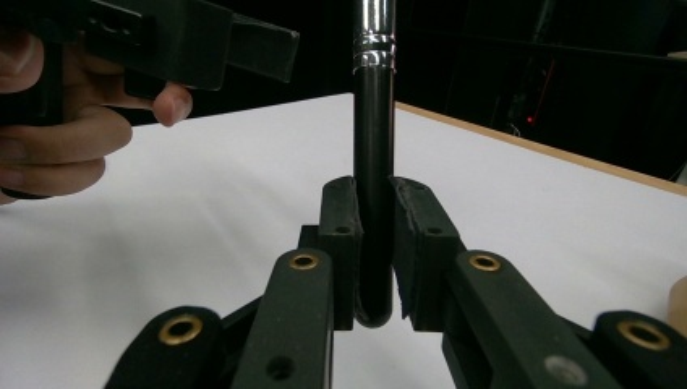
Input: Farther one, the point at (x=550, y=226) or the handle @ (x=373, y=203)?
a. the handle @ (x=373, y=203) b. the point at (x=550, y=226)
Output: b. the point at (x=550, y=226)
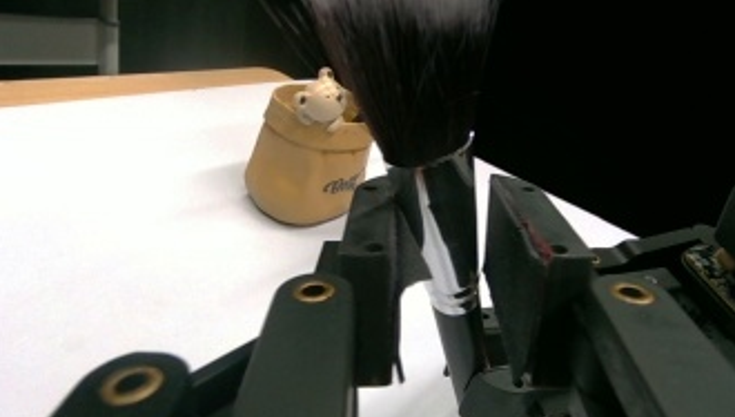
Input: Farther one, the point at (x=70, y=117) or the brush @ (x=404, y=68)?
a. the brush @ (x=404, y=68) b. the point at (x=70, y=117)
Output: b. the point at (x=70, y=117)
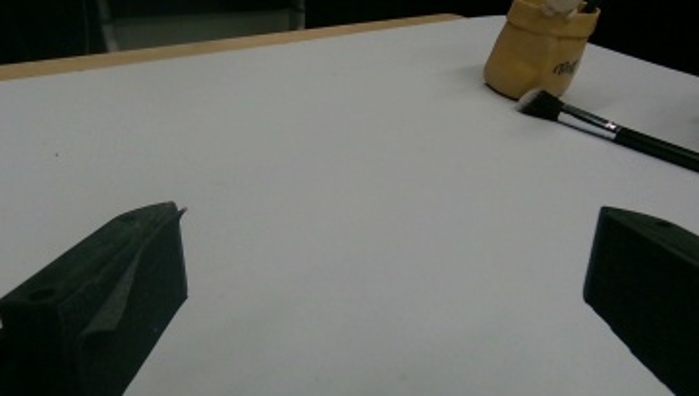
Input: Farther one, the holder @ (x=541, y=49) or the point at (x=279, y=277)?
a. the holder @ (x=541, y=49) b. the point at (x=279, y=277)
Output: a. the holder @ (x=541, y=49)
